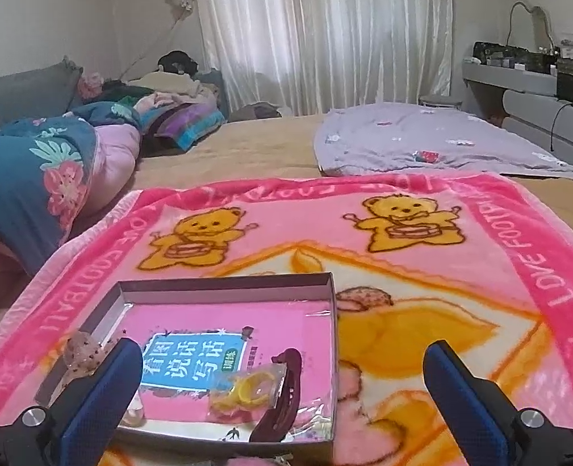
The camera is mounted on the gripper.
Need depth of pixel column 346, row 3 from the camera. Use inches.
Around 87.4 in
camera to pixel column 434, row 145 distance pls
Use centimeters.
Around 93.7 cm
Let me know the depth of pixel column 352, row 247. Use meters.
Around 0.528 m
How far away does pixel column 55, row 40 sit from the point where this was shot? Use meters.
Around 1.661 m
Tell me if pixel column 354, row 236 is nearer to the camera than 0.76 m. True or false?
True
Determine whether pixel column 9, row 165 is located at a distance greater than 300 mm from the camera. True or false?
True
